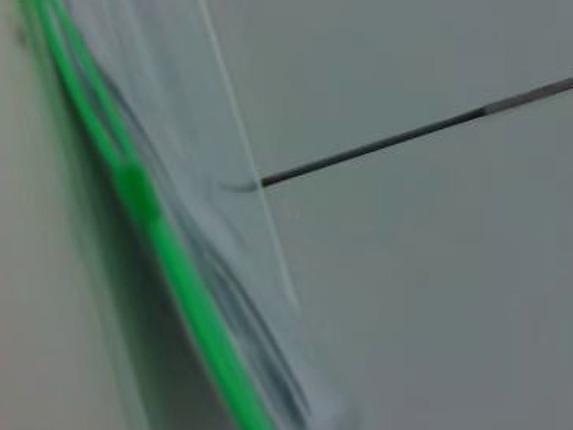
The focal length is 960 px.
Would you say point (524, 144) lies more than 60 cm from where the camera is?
no
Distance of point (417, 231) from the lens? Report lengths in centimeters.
44.5 cm
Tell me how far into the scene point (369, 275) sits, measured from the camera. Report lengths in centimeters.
44.8 cm
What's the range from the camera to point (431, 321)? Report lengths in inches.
17.4 in
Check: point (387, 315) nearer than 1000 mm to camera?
yes
